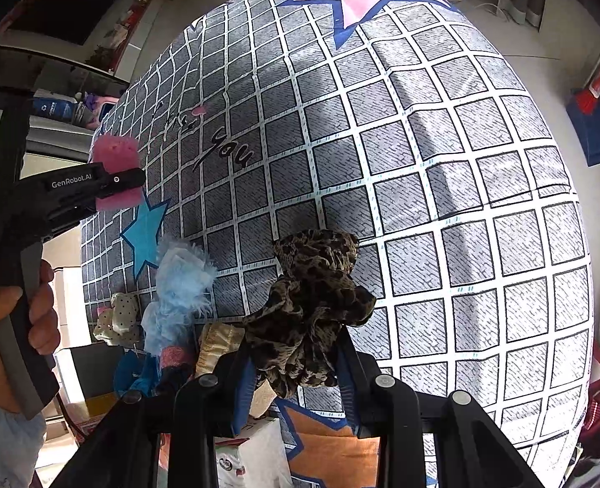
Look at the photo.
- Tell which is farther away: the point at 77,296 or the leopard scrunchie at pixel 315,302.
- The point at 77,296
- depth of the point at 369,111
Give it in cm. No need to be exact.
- 17 cm
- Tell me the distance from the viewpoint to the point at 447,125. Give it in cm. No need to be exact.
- 14 cm
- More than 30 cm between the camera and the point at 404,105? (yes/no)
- No
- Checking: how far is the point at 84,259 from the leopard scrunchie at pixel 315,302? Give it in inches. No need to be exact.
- 22 in
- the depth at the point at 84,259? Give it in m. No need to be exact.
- 0.41 m
